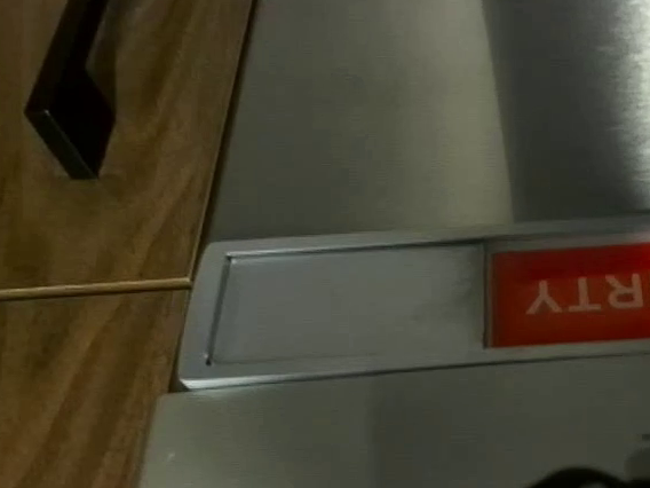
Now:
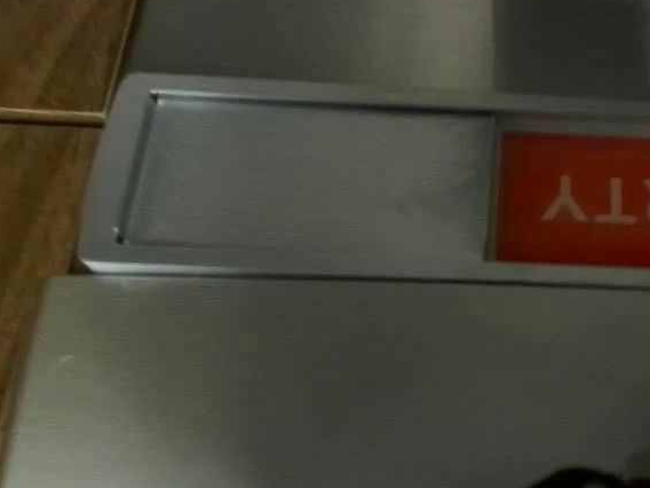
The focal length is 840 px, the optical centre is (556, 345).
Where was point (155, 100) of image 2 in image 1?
[229, 260]
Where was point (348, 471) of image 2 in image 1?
out of view
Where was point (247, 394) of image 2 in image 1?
[309, 466]
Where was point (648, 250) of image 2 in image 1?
[611, 328]
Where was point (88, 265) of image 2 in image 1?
[186, 384]
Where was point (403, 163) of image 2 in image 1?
[417, 284]
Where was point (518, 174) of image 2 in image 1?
[506, 283]
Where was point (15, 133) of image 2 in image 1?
[122, 300]
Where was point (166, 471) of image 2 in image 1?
out of view
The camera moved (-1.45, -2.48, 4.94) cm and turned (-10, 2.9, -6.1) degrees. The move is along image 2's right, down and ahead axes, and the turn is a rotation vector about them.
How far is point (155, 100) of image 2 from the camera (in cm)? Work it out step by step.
Same point in image 1: (229, 260)
Lens distortion: small
With the camera's turn undone = (229, 260) rotated by (10, -2.9, 6.1) degrees = (185, 65)
Disparity in y = 65 - 100 = -35 px
Pixels from centre = 65 - 345 = -280 px
Depth = (focal length × move down - pixels from centre × move ahead) / disparity = (840 × (-2.48) - (-280) × 4.94) / (-35) = (-2083.2 - (-1383.2)) / (-35) = -700 / (-35) = 20.0 cm
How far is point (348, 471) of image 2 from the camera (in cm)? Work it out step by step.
Same point in image 1: out of view, so can't triangulate
Estimated depth ≈ 16.8 cm
